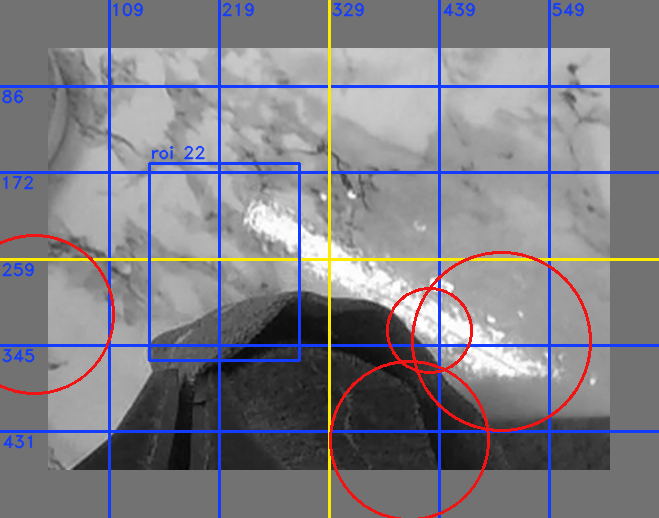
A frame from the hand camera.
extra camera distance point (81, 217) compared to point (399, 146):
6 centimetres.
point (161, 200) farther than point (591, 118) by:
7 centimetres.
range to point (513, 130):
28 centimetres.
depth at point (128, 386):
33 centimetres.
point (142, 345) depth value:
33 centimetres.
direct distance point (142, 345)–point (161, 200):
7 centimetres.
